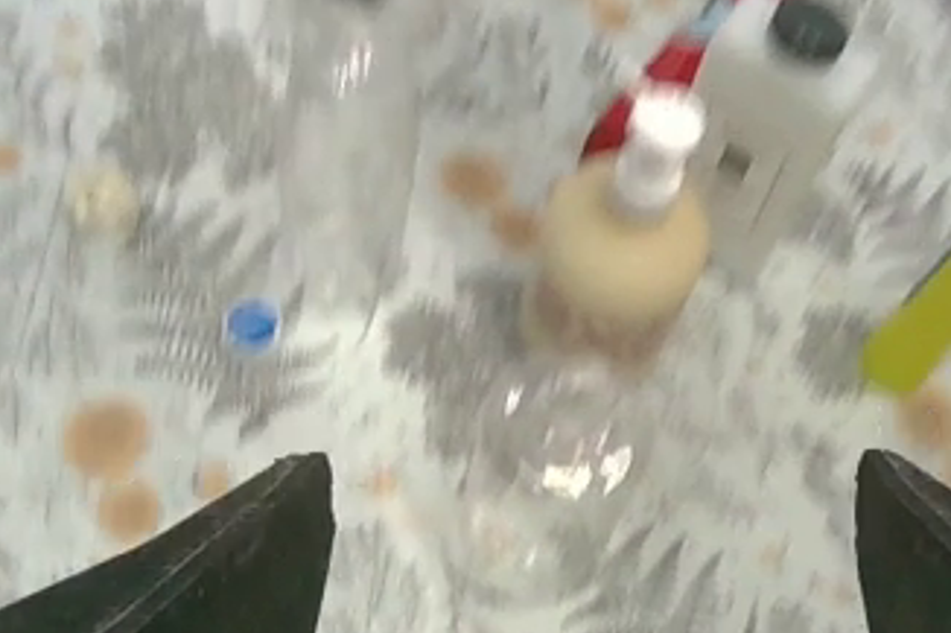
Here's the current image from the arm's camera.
> Would a small move of the gripper to the camera's right take it farther from the black lid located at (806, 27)?
no
> If the black lid stays put and the beige pump soap bottle located at (622, 249) is nudged so they touch, which way is the beige pump soap bottle located at (622, 249) nudged, left or right, as the camera sees it?
right
